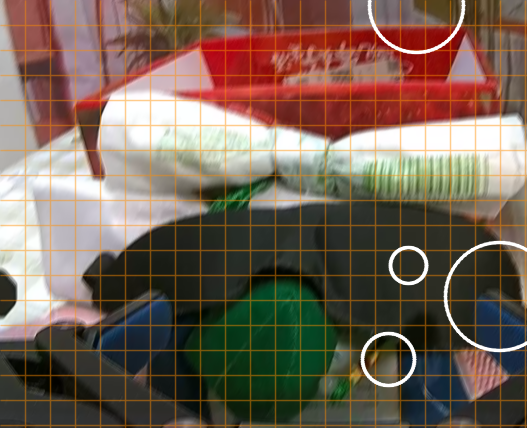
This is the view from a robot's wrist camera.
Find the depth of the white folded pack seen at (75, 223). 27.8 cm
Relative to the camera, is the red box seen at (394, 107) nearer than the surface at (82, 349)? No
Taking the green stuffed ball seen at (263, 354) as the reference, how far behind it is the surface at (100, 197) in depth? 10.3 cm
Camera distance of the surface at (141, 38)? 82.9 cm
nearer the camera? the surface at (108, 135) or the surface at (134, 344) The surface at (134, 344)
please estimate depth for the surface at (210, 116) 26.6 cm
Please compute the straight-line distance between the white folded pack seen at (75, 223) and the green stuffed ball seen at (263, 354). 16.4 cm
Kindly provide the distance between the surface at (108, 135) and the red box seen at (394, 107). 16.8 cm
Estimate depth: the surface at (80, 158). 61.8 cm
